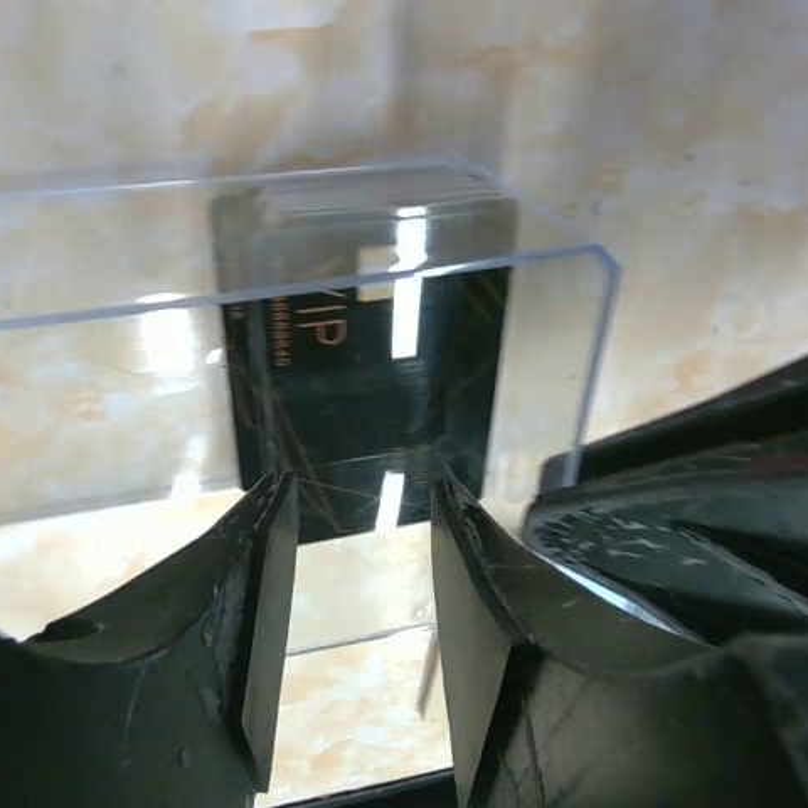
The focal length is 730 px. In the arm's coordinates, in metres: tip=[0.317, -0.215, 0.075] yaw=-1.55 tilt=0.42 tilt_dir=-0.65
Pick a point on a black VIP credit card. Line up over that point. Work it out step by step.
Black VIP credit card: at (364, 362)
Where the gripper would land: (331, 436)
Error right in the image ≈ 0.007 m
Error up in the image ≈ 0.019 m
Image right, in the arm's axes = (cos(yaw), sin(yaw)) = (cos(-1.55), sin(-1.55)) = (0.021, -1.000)
Image up, in the arm's axes = (-sin(yaw), cos(yaw)) = (1.000, 0.021)
Move = error right × image right + error up × image up = 0.007 × (0.021, -1.000) + 0.019 × (1.000, 0.021) = (0.019, -0.007) m
New position = tip + move = (0.317, -0.215) + (0.019, -0.007) = (0.336, -0.222) m
Distance to move = √(0.019² + (-0.007)²) = 0.02025 m
Lined up before the move (within 0.02 m)? 0.02025 ≥ 0.02, so no
